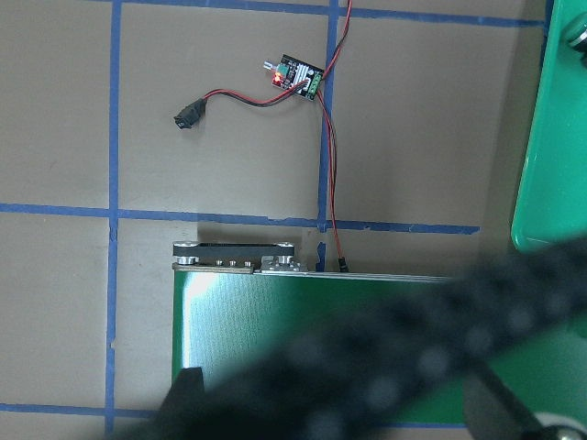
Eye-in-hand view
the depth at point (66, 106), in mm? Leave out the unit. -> 477
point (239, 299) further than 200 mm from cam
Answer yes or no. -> yes
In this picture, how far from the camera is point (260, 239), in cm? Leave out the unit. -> 49.3
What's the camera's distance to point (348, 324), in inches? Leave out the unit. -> 5.5
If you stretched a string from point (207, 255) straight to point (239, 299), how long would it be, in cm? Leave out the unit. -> 5.5
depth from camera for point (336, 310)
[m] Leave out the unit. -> 0.431
